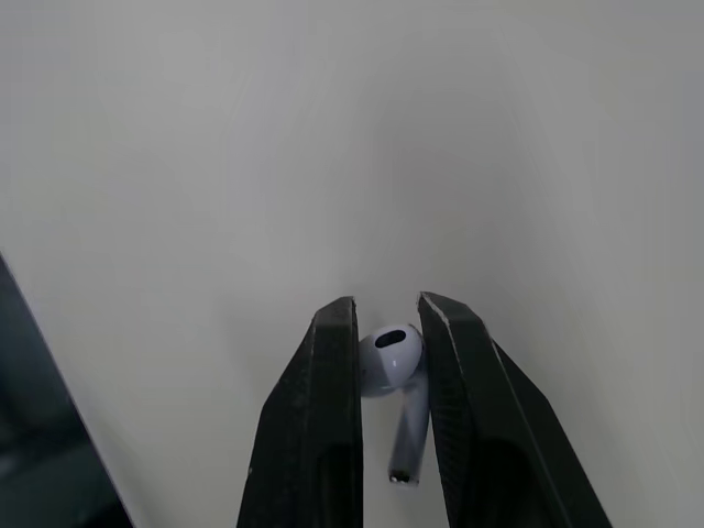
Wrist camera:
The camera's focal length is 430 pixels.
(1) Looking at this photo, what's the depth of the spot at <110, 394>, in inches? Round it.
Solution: 5 inches.
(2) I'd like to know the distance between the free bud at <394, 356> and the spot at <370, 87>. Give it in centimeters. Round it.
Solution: Estimated: 7 centimeters.
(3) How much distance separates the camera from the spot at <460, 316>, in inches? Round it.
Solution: Looks like 3 inches.
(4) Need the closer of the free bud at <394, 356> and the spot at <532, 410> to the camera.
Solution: The spot at <532, 410> is in front.
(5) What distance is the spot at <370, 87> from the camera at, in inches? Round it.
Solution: Approximately 5 inches.
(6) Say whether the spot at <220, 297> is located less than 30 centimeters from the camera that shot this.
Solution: yes
